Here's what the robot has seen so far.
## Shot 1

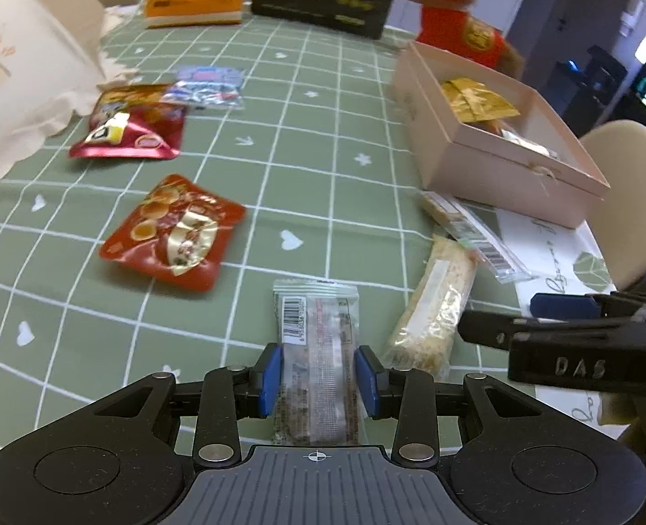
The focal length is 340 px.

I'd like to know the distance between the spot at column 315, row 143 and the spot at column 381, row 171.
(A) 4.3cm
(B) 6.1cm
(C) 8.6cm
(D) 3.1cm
B
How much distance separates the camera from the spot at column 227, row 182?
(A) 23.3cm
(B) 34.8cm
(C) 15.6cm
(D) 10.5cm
A
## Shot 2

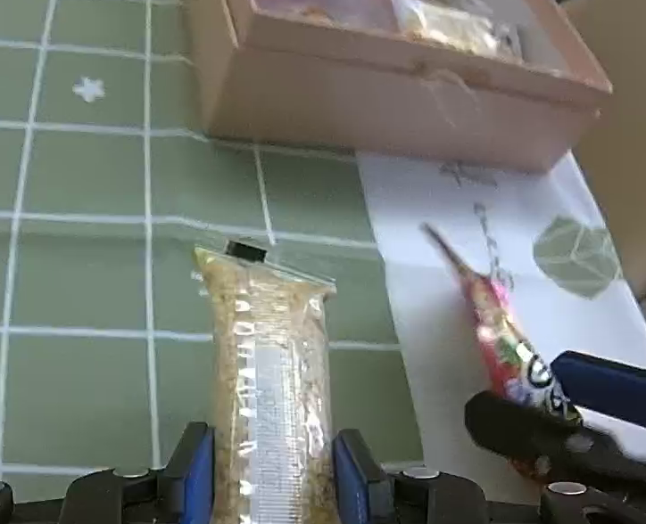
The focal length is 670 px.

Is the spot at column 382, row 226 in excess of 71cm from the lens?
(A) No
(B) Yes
A
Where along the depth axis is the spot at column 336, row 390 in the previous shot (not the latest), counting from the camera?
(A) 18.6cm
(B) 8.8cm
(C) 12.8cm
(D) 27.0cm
C
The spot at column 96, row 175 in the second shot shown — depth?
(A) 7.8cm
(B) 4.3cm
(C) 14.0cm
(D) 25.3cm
D
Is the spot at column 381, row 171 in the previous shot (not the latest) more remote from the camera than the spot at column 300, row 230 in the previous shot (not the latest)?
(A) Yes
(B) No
A
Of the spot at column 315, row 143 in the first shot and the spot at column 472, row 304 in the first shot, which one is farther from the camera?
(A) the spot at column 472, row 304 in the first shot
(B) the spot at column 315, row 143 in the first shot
B
